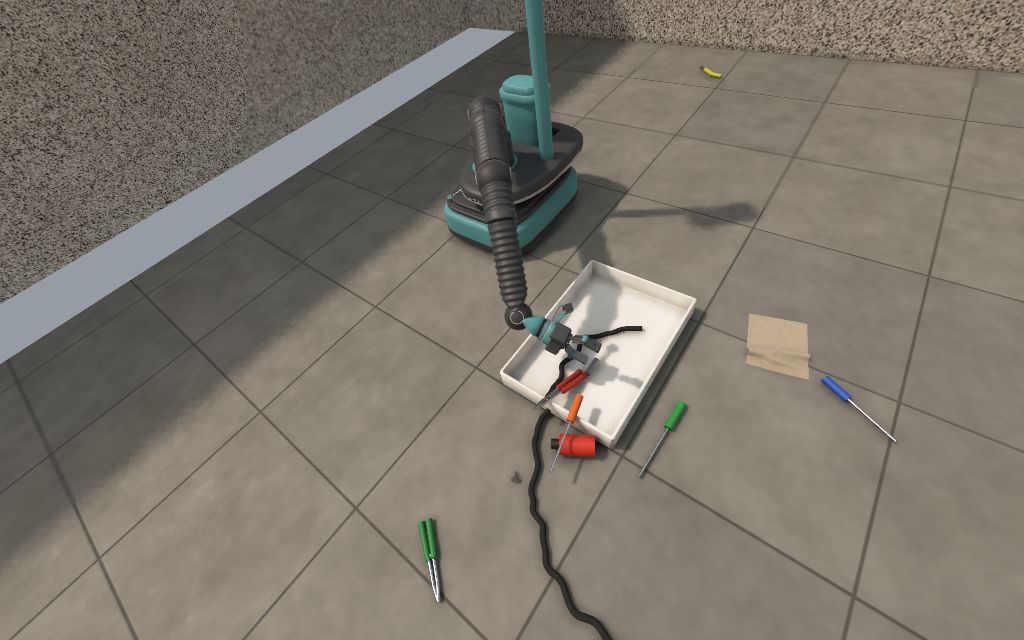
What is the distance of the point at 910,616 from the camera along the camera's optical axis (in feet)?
2.607

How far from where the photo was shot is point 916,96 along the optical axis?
1.864m

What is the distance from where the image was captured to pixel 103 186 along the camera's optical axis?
2.056m

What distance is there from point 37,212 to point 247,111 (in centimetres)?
112.6

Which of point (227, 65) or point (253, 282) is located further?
point (227, 65)

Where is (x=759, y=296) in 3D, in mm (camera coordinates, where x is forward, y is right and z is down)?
(1313, 815, -77)

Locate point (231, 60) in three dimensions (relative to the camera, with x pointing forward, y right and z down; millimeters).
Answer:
(2262, -1591, -1472)

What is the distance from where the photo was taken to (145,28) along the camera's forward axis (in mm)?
1953

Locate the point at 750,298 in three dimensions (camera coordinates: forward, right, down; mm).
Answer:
(1313, 785, -71)

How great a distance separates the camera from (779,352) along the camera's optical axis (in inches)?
45.83

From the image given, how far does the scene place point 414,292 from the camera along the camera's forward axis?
1.563m

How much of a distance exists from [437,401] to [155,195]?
7.328ft

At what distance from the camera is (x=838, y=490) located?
94.5 cm

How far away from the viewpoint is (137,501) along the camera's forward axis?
1.195 metres

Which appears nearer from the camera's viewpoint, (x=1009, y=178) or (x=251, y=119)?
(x=1009, y=178)

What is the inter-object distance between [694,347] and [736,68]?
1995 mm

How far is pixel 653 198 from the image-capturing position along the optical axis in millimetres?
1696

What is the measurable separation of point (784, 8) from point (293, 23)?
283.2cm

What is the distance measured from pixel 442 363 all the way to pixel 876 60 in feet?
9.026

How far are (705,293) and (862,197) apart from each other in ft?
2.601

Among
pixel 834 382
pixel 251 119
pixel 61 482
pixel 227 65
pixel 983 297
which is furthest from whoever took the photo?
pixel 251 119

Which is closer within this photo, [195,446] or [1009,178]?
[195,446]

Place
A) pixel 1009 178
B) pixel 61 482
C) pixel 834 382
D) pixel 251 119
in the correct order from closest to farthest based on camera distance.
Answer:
pixel 834 382, pixel 61 482, pixel 1009 178, pixel 251 119
